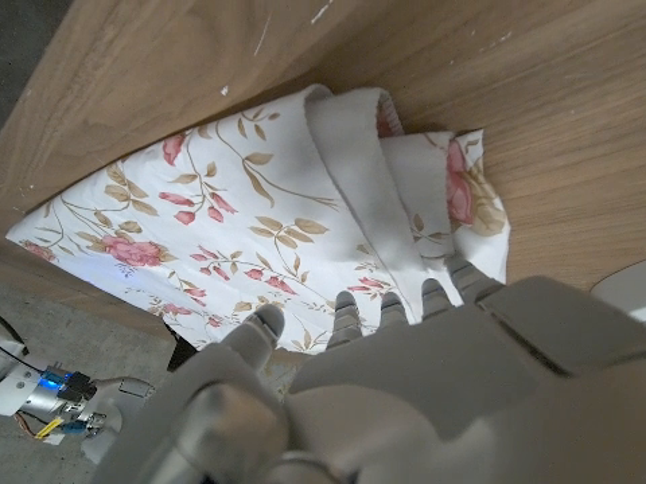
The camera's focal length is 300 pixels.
> Of point <420, 221> and point <37, 386>, which one is farther from the camera?
point <37, 386>
> Work out how far point <450, 149> is from the camera's viewpoint. [cm] Leave out the unit.
16.3
> Could you figure out which of point <590, 69> and point <451, 219> is farther away?
point <451, 219>
> Compute the norm of the vector from point <590, 69> to point <37, 386>. [cm] Leave out the unit.
69.1
